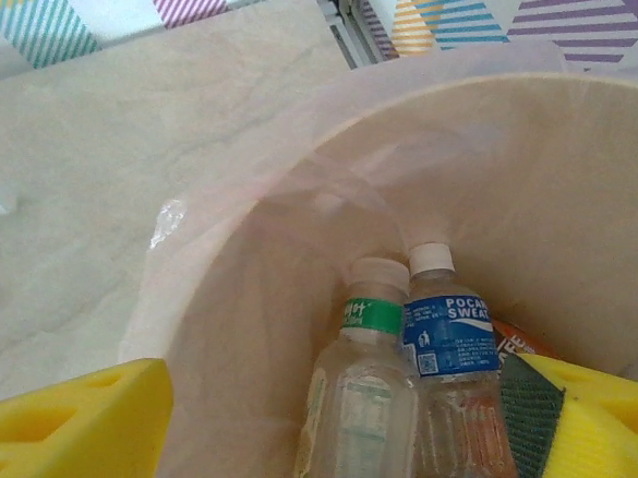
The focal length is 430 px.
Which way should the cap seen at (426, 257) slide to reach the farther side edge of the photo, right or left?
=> left
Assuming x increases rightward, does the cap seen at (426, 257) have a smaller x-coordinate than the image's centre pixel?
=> no
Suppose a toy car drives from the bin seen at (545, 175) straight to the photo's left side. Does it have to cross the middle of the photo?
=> yes
